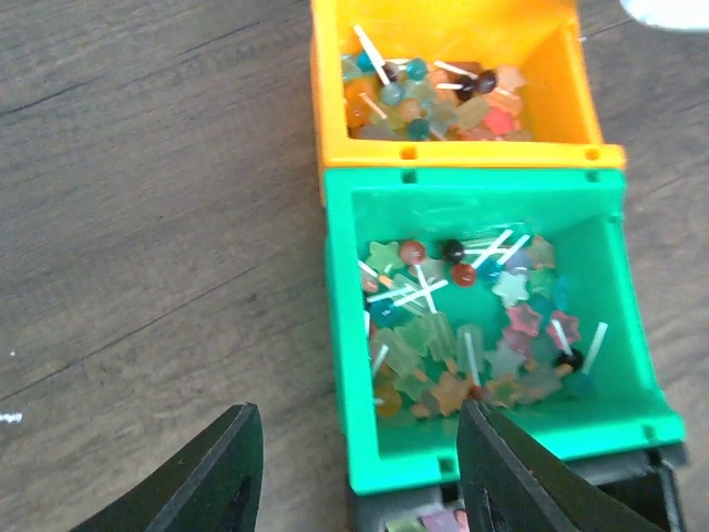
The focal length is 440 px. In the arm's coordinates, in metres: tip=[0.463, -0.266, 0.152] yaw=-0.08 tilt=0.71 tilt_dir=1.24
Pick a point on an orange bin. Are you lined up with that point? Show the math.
Orange bin: pixel (533, 36)
Where the gripper would land if it went straight down: (306, 401)
Offset right in the image ≈ 0.133 m
Offset up in the image ≈ 0.217 m
Image right, in the arm's axes = (cos(yaw), sin(yaw)) = (cos(-0.08), sin(-0.08)) = (0.997, -0.080)
Image up, in the arm's axes = (-sin(yaw), cos(yaw)) = (0.080, 0.997)
Move = offset right × image right + offset up × image up = 0.133 × (0.997, -0.080) + 0.217 × (0.080, 0.997) = (0.150, 0.206) m
New position = tip + move = (0.463, -0.266) + (0.150, 0.206) = (0.613, -0.060) m
Distance to move = √(0.150² + 0.206²) = 0.255 m
Lined up (within 0.02 m)? 0.255 ≥ 0.02, so no
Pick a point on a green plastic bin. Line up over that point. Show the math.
Green plastic bin: pixel (429, 205)
Where the gripper would land if it went straight down: (306, 401)
Offset right in the image ≈ 0.051 m
Offset up in the image ≈ 0.089 m
Image right, in the arm's axes = (cos(yaw), sin(yaw)) = (cos(-0.08), sin(-0.08)) = (0.997, -0.080)
Image up, in the arm's axes = (-sin(yaw), cos(yaw)) = (0.080, 0.997)
Move = offset right × image right + offset up × image up = 0.051 × (0.997, -0.080) + 0.089 × (0.080, 0.997) = (0.058, 0.085) m
New position = tip + move = (0.463, -0.266) + (0.058, 0.085) = (0.521, -0.181) m
Distance to move = √(0.058² + 0.085²) = 0.103 m
Already lined up (within 0.02 m)? 0.103 ≥ 0.02, so no
